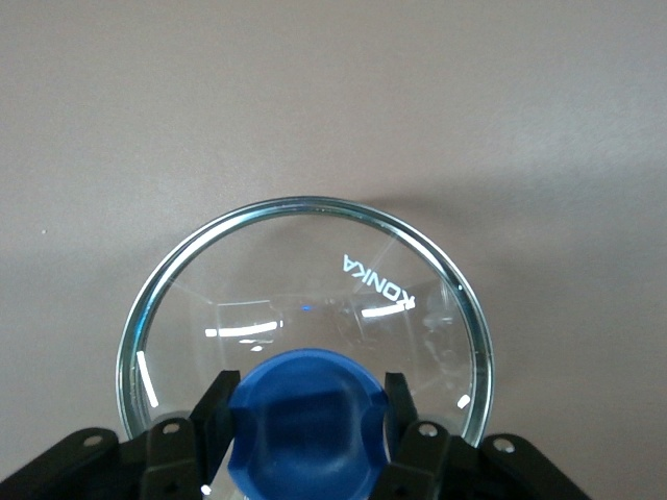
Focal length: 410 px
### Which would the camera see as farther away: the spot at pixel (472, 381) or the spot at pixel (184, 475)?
the spot at pixel (472, 381)

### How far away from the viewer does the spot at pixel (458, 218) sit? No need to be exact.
11in

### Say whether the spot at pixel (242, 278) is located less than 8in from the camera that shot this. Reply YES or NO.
NO

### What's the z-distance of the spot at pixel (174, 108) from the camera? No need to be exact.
10in

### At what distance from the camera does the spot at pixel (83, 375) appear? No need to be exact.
11in

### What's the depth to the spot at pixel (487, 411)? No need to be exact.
7in

